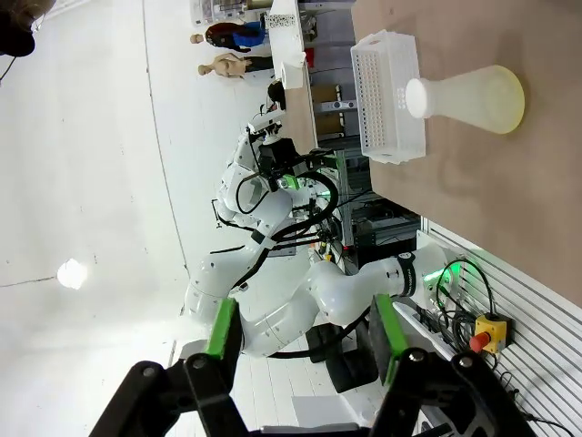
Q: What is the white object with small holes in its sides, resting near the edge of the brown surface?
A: It is a white plastic basket.
Q: What's the spatial distance between the point at (404, 148) and the flask at (468, 97)? (in metres) Reply in plain English.
A: 0.30 meters or so.
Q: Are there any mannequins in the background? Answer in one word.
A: Yes
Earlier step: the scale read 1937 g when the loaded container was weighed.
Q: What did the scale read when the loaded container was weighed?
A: 1937 g
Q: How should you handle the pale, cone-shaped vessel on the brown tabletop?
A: Grip it gently and keep it upright so it doesn't tip or spill.
